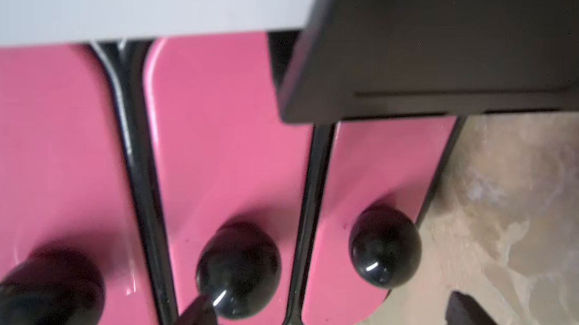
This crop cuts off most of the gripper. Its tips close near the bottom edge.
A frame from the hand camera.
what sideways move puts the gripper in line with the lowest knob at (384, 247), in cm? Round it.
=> Right 2 cm
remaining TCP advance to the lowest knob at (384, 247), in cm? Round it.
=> Roughly 4 cm
